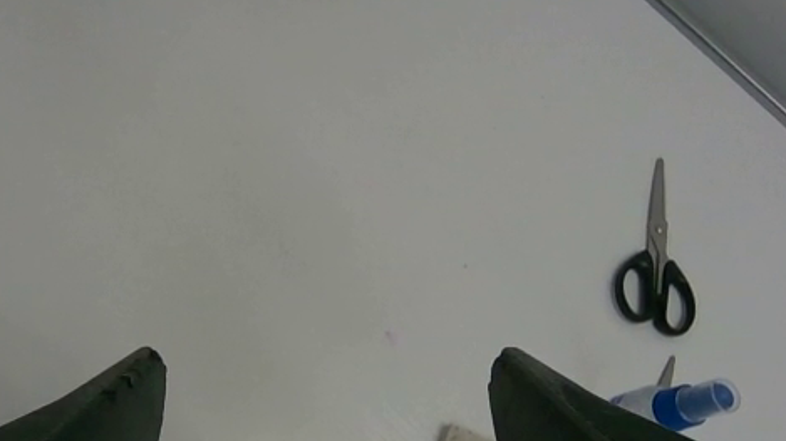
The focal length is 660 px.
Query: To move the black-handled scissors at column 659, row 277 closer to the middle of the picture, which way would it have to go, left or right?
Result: left
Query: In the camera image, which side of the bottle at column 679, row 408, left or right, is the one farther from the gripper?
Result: right
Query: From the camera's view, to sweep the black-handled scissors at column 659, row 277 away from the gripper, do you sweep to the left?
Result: no
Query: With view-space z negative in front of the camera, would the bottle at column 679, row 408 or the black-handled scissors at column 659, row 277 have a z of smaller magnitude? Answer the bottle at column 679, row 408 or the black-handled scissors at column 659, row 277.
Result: the bottle
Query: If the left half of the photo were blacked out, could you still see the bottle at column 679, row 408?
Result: yes
